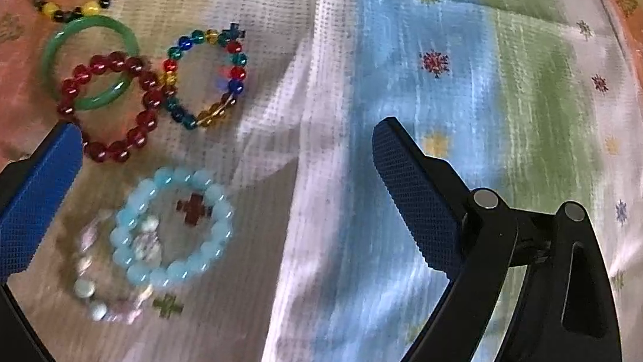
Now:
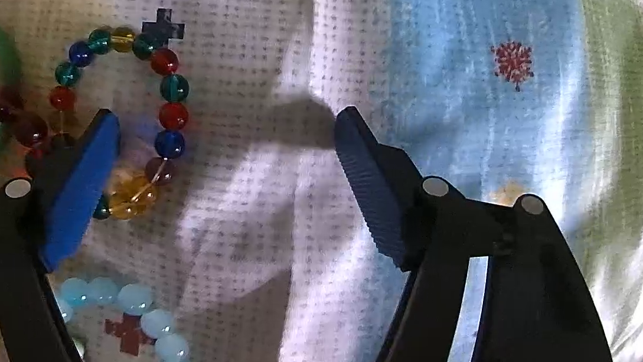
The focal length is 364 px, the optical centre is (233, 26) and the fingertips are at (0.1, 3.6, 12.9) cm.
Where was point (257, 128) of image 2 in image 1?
[282, 82]
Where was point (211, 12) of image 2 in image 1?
[260, 25]
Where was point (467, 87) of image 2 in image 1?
[402, 72]
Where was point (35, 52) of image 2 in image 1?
[151, 41]
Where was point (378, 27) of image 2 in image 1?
[350, 39]
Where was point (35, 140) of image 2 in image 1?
[151, 87]
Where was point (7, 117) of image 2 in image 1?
[134, 73]
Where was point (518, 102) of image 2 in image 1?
[437, 83]
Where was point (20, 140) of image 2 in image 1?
[141, 87]
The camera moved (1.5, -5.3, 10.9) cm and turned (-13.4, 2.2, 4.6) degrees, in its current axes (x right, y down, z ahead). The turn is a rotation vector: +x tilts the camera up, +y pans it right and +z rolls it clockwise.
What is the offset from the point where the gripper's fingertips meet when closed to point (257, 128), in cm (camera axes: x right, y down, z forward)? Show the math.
Match in image 1: (282, 82)
Lens distortion: small
Without the rotation = (282, 82) rotated by (13.4, -2.2, -4.6) degrees = (268, -7)
Parallax in y = -7 - 128 = -135 px
Pixels from centre = -7 - 26 = -33 px
Depth = (focal length × move down - pixels from centre × move ahead) / parallax = (364 × (-5.3) - (-33) × 10.9) / (-135) = (-1929.2 - (-359.7)) / (-135) = -1569.5 / (-135) = 11.6 cm
Right of the camera = (x - centre x) × depth / focal length = (257 - 233) × 11.6 / 364 = 0.8 cm
Down from the camera = (y - centre y) × depth / focal length = (128 - 26) × 11.6 / 364 = 3.3 cm
Offset = (right, down, depth) - fingertips = (0.8, 3.3, 11.6) - (0.1, 3.6, 12.9) = (0.7, -0.3, -1.3) cm
Would closing now pinch that exact spot? yes
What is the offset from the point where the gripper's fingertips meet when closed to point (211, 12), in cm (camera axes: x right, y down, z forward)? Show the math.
Match in image 1: (260, 25)
Lens distortion: small
Without the rotation = (260, 25) rotated by (13.4, -2.2, -4.6) degrees = (243, -63)
Parallax in y = -63 - 12 = -75 px
Pixels from centre = -63 - 26 = -89 px
Depth = (focal length × move down - pixels from centre × move ahead) / parallax = (364 × (-5.3) - (-89) × 10.9) / (-75) = (-1929.2 - (-970.1)) / (-75) = -959.1 / (-75) = 12.8 cm
Right of the camera = (x - centre x) × depth / focal length = (211 - 233) × 12.8 / 364 = -0.8 cm
Down from the camera = (y - centre y) × depth / focal length = (12 - 26) × 12.8 / 364 = -0.5 cm
Offset = (right, down, depth) - fingertips = (-0.8, -0.5, 12.8) - (0.1, 3.6, 12.9) = (-0.9, -4.1, -0.1) cm
Would closing now pinch that exact spot? no
